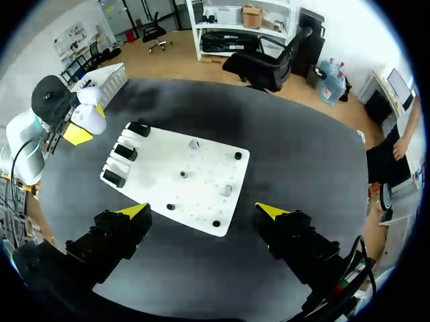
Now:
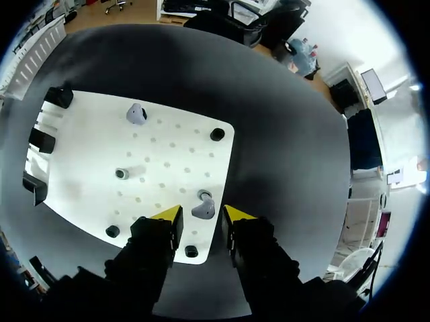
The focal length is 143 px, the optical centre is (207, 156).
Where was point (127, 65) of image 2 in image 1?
[184, 113]
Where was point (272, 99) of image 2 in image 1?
[280, 131]
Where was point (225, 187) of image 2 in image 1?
[242, 187]
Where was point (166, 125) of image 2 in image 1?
[210, 150]
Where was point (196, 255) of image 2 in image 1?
[219, 226]
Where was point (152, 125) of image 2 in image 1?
[202, 151]
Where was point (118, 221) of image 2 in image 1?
[175, 201]
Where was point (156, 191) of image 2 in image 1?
[202, 185]
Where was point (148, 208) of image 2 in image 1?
[195, 195]
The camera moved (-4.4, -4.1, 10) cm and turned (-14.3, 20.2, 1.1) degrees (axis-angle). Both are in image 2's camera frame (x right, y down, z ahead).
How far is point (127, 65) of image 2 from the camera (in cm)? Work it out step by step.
Match in image 1: (184, 113)
Lens distortion: too large to triangulate
Depth: about 14.3 cm
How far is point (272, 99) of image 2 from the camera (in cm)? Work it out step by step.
Match in image 1: (280, 131)
Lens distortion: too large to triangulate
Depth: about 18.7 cm
